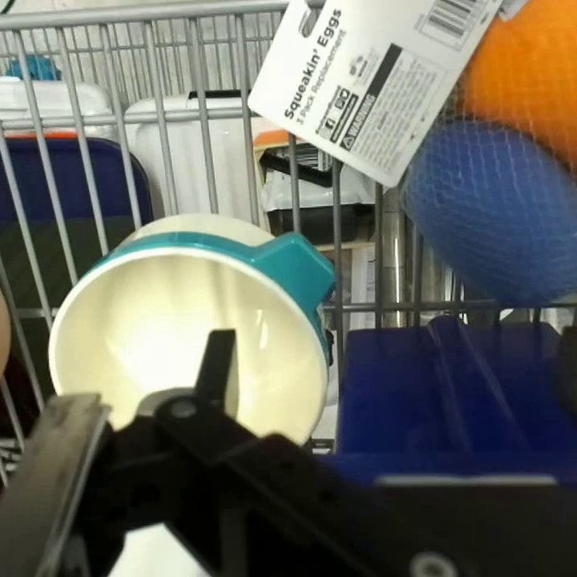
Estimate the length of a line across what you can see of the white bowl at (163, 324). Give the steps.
Real size ≈ 11.5 cm
Edges: (56, 315), (326, 334)
Size in pixels = √((326 - 56)² + (334 - 315)²) = 271 px
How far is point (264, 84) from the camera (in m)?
0.248
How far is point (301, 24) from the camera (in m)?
0.235
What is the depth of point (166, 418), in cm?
11.1
